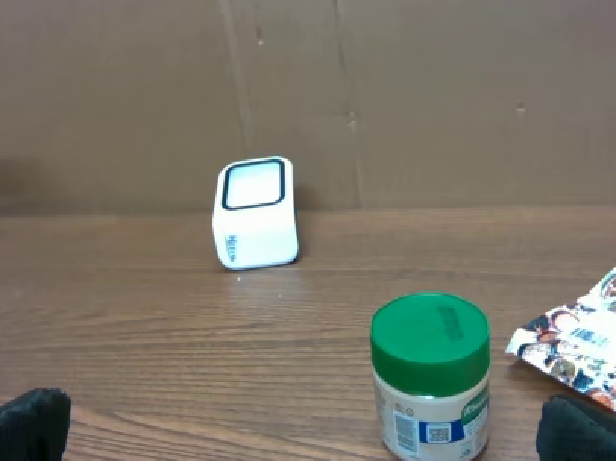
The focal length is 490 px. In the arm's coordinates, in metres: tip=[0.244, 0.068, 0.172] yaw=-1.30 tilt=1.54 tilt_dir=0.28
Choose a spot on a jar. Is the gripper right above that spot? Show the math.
Jar: pixel (428, 328)
Spot straight below the gripper: below the picture
Offset right in the picture: about 0.053 m
Offset up in the picture: about 0.153 m
Picture right, in the arm's axes = (cos(yaw), sin(yaw)) = (cos(-1.30), sin(-1.30)) = (0.267, -0.964)
Picture up, in the arm's axes = (-sin(yaw), cos(yaw)) = (0.964, 0.267)
Move = offset right * picture right + offset up * picture up = 0.053 * (0.267, -0.964) + 0.153 * (0.964, 0.267) = (0.162, -0.010) m
Goal = tip + move = (0.244, 0.068) + (0.162, -0.010) = (0.406, 0.058) m
Distance to move = sqrt(0.162^2 + (-0.010)^2) = 0.162 m
Lined up (within 0.02 m)? 0.162 >= 0.02, so no
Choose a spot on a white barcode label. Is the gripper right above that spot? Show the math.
White barcode label: pixel (405, 426)
Spot straight below the gripper: below the picture
Offset right in the picture: about 0.033 m
Offset up in the picture: about 0.128 m
Picture right, in the arm's axes = (cos(yaw), sin(yaw)) = (cos(-1.30), sin(-1.30)) = (0.267, -0.964)
Picture up, in the arm's axes = (-sin(yaw), cos(yaw)) = (0.964, 0.267)
Move = offset right * picture right + offset up * picture up = 0.033 * (0.267, -0.964) + 0.128 * (0.964, 0.267) = (0.132, 0.002) m
Goal = tip + move = (0.244, 0.068) + (0.132, 0.002) = (0.376, 0.070) m
Distance to move = sqrt(0.132^2 + 0.002^2) = 0.132 m
Lined up (within 0.02 m)? 0.132 >= 0.02, so no
